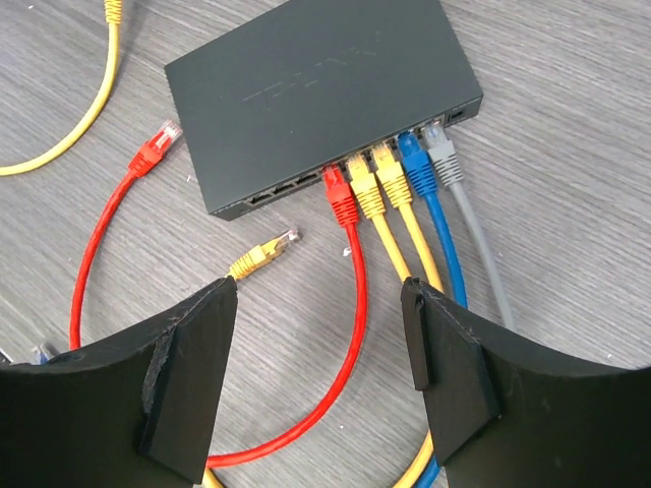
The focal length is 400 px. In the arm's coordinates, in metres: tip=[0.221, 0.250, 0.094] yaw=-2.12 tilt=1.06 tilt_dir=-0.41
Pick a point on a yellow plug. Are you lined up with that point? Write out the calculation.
Yellow plug: pixel (265, 253)
Going straight down, the gripper lands at: (353, 297)
Gap right in the picture ~ -0.048 m
Gap up in the picture ~ 0.025 m
Picture right, in the arm's axes = (cos(yaw), sin(yaw)) = (cos(-2.12), sin(-2.12)) = (-0.522, -0.853)
Picture up, in the arm's axes = (-sin(yaw), cos(yaw)) = (0.853, -0.522)
Move = gap right * picture right + gap up * picture up = -0.048 * (-0.522, -0.853) + 0.025 * (0.853, -0.522) = (0.046, 0.028) m
Target = tip + move = (0.221, 0.250) + (0.046, 0.028) = (0.267, 0.278) m
Distance to move = sqrt(0.046**2 + 0.028**2) = 0.054 m
Lined up (within 0.02 m)? 0.054 >= 0.02, so no
